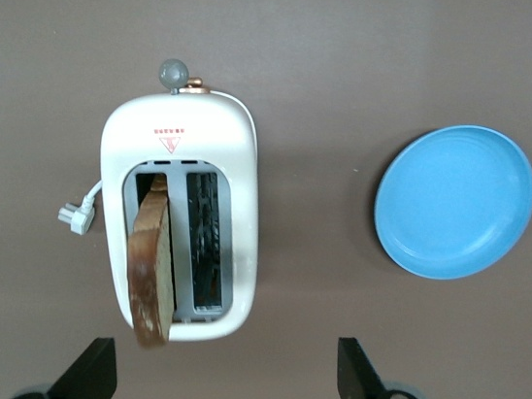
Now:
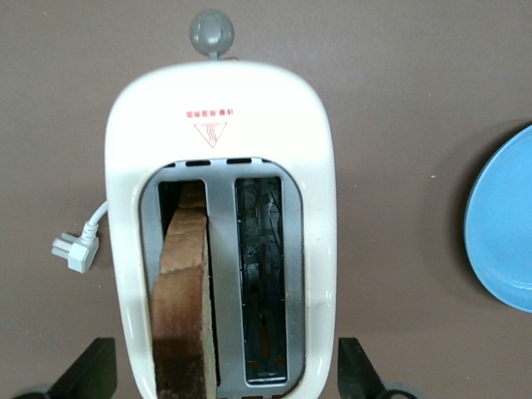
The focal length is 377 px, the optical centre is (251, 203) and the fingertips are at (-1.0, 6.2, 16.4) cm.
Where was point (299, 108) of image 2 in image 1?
[229, 129]
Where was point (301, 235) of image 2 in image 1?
[230, 212]
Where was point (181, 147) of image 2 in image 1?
[150, 151]
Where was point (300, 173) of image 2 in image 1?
[229, 172]
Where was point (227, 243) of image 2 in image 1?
[181, 215]
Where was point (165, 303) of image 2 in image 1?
[134, 247]
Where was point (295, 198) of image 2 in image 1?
[226, 188]
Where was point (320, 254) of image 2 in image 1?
[243, 226]
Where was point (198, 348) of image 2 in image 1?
[152, 273]
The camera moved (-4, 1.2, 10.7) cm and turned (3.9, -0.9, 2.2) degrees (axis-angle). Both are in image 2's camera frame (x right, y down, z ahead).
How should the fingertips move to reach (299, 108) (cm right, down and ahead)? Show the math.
Same point in image 1: (229, 129)
Lens distortion: small
With the camera's turn undone = (229, 129) rotated by (-3.9, 0.9, -2.2) degrees = (233, 156)
Parallax in x = 233 - 299 = -66 px
Pixels from centre = 233 - 251 = -18 px
Depth = (focal length * move right - pixels from centre * move ahead) / parallax = (377 * (-4) - (-18) * 10.7) / (-66) = (-1508 - (-192.6)) / (-66) = -1315.4 / (-66) = 19.9 cm
Right of the camera = (x - centre x) * depth / focal length = (299 - 251) * 19.9 / 377 = 2.5 cm
Down from the camera = (y - centre y) * depth / focal length = (108 - 203) * 19.9 / 377 = -5.0 cm
From the fingertips = (right, down, depth) - fingertips = (2.5, -5.0, 19.9) - (-1.0, 6.2, 16.4) = (3.5, -11.2, 3.5) cm
Would the fingertips close on that exact spot? no
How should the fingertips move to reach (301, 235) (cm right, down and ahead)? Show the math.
Same point in image 1: (230, 212)
Lens distortion: small
With the camera's turn undone = (230, 212) rotated by (-3.9, 0.9, -2.2) degrees = (237, 238)
Parallax in x = 237 - 301 = -64 px
Pixels from centre = 237 - 251 = -14 px
Depth = (focal length * move right - pixels from centre * move ahead) / parallax = (377 * (-4) - (-14) * 10.7) / (-64) = (-1508 - (-149.8)) / (-64) = -1358.2 / (-64) = 21.2 cm
Right of the camera = (x - centre x) * depth / focal length = (301 - 251) * 21.2 / 377 = 2.8 cm
Down from the camera = (y - centre y) * depth / focal length = (235 - 203) * 21.2 / 377 = 1.8 cm
From the fingertips = (right, down, depth) - fingertips = (2.8, 1.8, 21.2) - (-1.0, 6.2, 16.4) = (3.8, -4.4, 4.8) cm
Would the fingertips close on that exact spot? no
